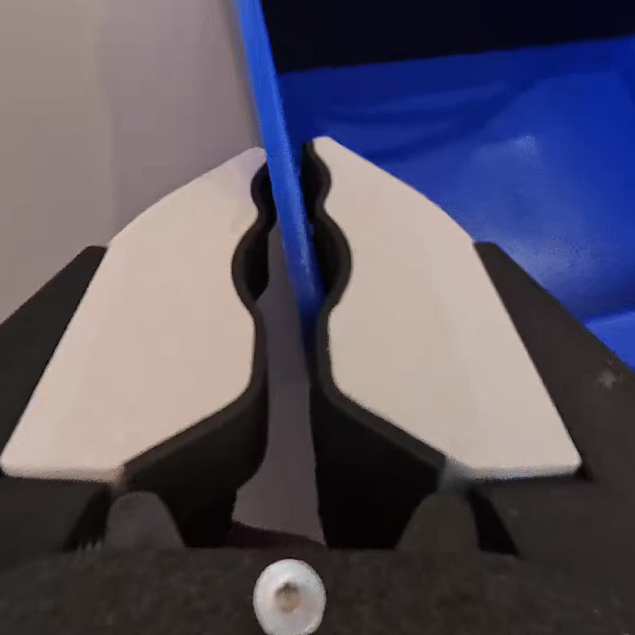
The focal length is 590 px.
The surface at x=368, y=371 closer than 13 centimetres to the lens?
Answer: Yes.
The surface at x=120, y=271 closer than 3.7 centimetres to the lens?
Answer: No.
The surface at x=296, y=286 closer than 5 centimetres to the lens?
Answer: No.
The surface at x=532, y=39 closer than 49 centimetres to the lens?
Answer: Yes.
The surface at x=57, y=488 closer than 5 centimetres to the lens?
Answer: No.
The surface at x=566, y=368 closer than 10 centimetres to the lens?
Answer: Yes.
